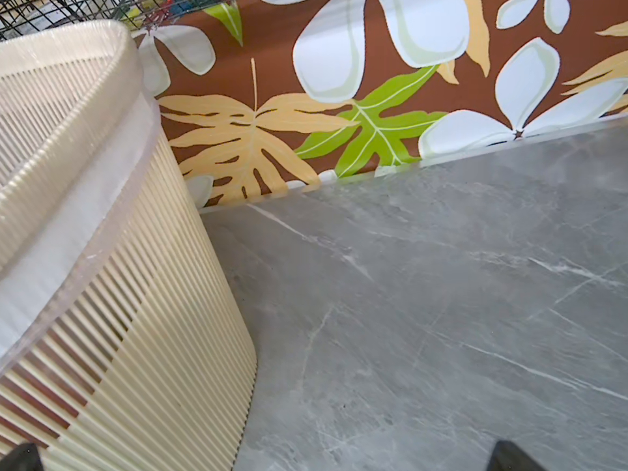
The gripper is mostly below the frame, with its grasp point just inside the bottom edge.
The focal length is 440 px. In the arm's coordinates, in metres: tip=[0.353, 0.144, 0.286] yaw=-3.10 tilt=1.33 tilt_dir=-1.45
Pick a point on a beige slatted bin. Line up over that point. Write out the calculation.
Beige slatted bin: at (41, 268)
Where the gripper would land: below the image
Gap right in the image: about -0.091 m
Gap up in the image: about 0.082 m
Image right, in the arm's axes = (cos(yaw), sin(yaw)) = (cos(-3.10), sin(-3.10)) = (-0.999, -0.042)
Image up, in the arm's axes = (-sin(yaw), cos(yaw)) = (0.042, -0.999)
Move = gap right * image right + gap up * image up = -0.091 * (-0.999, -0.042) + 0.082 * (0.042, -0.999) = (0.094, -0.078) m
New position = tip + move = (0.353, 0.144) + (0.094, -0.078) = (0.447, 0.066) m
Distance to move = sqrt(0.094^2 + (-0.078)^2) = 0.122 m
Lined up already (within 0.02 m)? 0.122 >= 0.02, so no
